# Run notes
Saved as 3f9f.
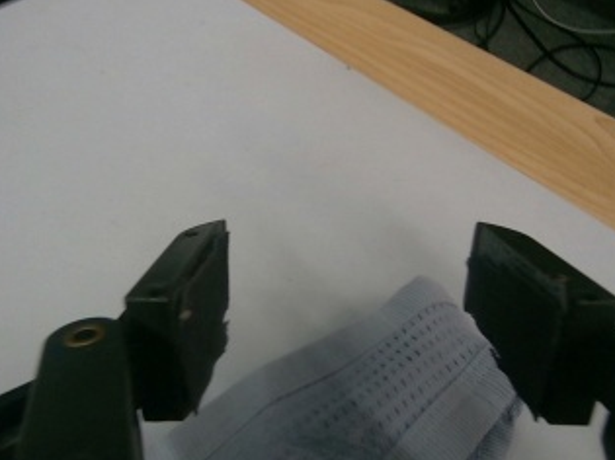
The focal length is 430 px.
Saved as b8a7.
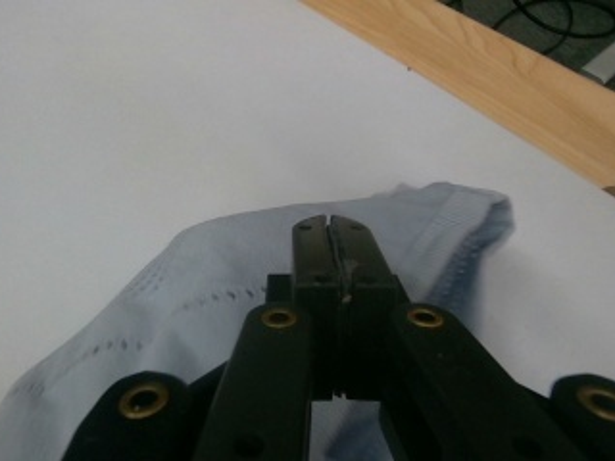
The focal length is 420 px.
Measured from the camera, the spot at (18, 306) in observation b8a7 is 0.195 meters away.
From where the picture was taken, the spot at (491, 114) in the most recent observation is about 0.279 meters away.
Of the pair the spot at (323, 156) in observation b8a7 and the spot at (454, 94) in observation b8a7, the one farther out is the spot at (454, 94) in observation b8a7.
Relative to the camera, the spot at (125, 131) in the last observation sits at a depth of 0.250 meters.
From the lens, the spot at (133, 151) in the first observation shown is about 0.207 meters away.
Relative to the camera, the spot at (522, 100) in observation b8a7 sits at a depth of 0.284 meters.
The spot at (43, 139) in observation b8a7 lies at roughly 0.248 meters from the camera.
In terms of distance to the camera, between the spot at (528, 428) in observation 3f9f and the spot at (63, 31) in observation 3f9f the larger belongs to the spot at (63, 31) in observation 3f9f.
